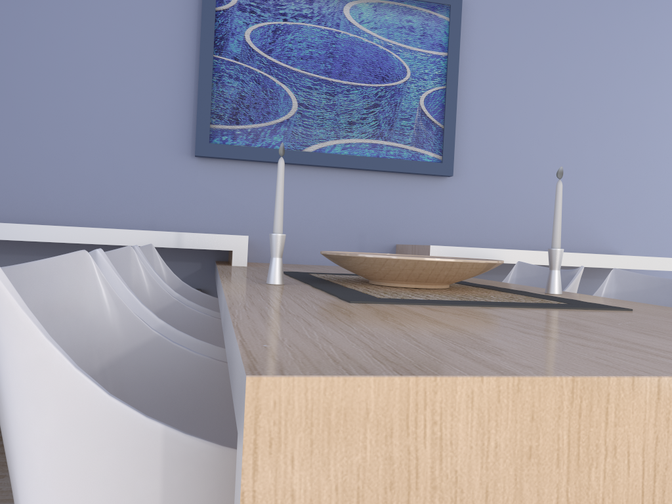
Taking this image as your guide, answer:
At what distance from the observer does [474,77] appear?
299cm

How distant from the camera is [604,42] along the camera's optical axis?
10.3ft

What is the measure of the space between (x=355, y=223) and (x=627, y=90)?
170 centimetres

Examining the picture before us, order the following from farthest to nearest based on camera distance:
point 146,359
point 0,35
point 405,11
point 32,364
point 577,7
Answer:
point 577,7
point 405,11
point 0,35
point 146,359
point 32,364

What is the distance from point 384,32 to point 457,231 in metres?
1.05

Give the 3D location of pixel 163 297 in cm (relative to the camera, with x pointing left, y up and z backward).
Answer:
(46, -12, -156)

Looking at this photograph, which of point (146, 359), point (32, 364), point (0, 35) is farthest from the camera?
point (0, 35)

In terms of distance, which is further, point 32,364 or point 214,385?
point 214,385

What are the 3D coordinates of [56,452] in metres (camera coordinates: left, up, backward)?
(0.27, -0.20, -0.57)

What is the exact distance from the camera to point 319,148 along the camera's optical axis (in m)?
2.75

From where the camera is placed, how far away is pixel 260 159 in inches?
106

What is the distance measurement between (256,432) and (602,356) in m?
0.38

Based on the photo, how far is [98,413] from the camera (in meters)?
0.57

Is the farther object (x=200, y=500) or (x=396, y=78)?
(x=396, y=78)

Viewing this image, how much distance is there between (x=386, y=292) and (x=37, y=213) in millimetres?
1912

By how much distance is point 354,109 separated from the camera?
2785 mm

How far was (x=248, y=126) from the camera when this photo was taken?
2.68 m

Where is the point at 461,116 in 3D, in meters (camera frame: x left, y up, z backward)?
(-0.64, 0.69, -2.98)

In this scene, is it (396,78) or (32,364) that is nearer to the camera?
(32,364)

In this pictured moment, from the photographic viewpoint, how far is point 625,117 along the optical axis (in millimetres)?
3181

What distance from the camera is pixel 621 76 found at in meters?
3.17

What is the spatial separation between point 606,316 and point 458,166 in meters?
2.02

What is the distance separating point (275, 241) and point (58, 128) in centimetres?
167
